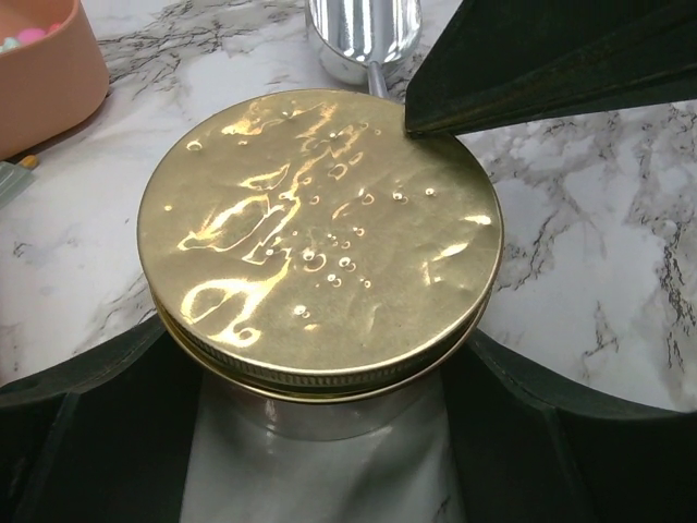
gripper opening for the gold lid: 7.6 centimetres
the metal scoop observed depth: 21.8 centimetres
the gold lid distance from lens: 8.8 centimetres
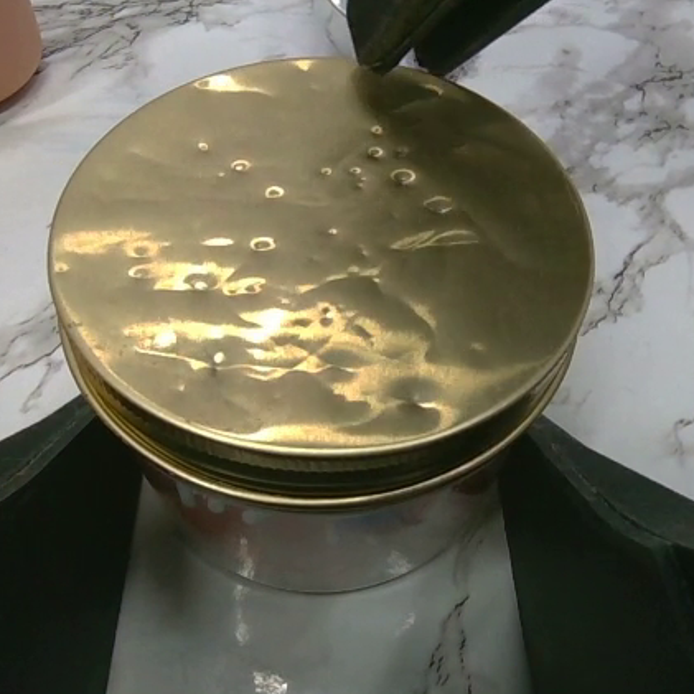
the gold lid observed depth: 9.2 centimetres
